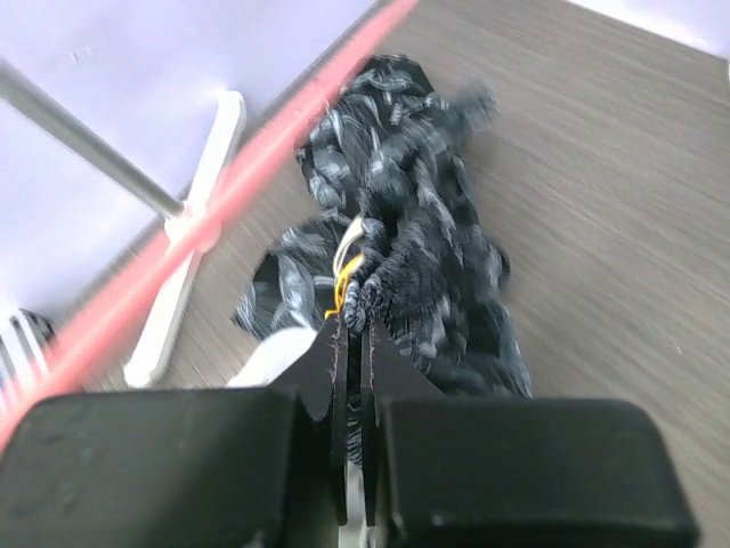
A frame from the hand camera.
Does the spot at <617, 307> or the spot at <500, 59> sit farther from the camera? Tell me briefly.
the spot at <500, 59>
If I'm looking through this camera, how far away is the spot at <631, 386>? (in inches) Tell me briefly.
Close to 13.9 in.
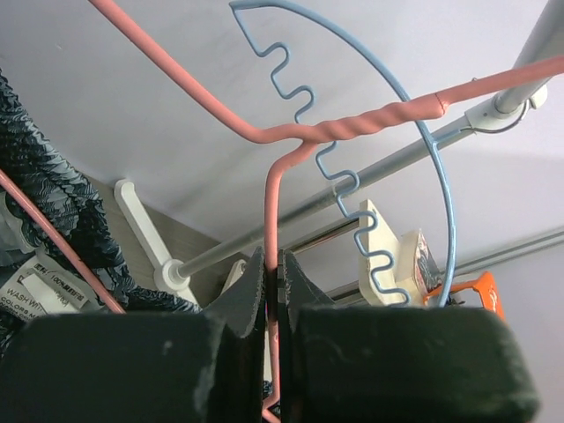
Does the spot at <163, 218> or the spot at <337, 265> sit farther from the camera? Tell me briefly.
the spot at <337, 265>
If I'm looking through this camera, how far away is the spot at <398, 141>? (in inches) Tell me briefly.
Close to 22.7 in.
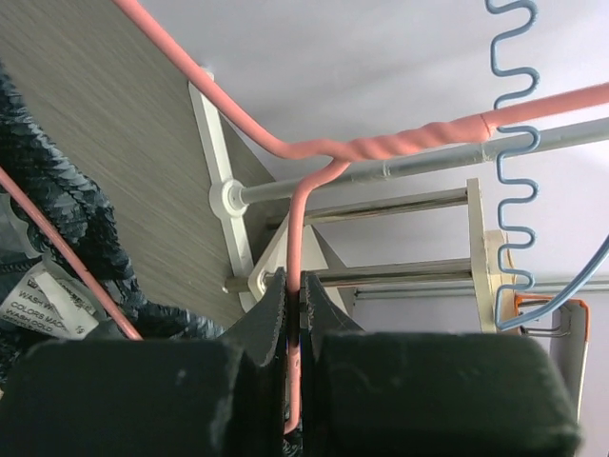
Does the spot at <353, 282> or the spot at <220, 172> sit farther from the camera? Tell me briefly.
the spot at <220, 172>
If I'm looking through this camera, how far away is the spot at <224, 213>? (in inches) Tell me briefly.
Close to 21.2 in.
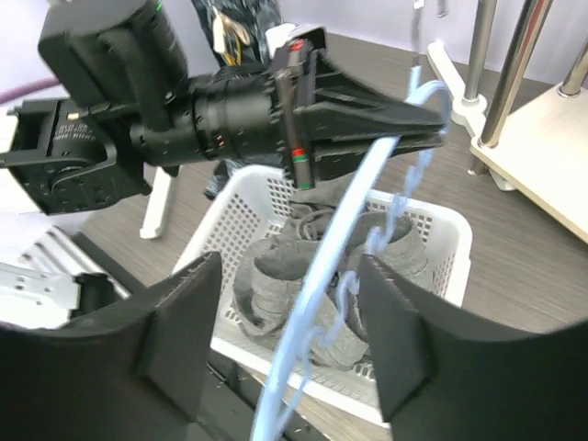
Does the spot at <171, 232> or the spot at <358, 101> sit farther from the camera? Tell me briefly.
the spot at <171, 232>
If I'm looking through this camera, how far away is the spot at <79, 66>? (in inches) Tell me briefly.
Close to 7.8 in.
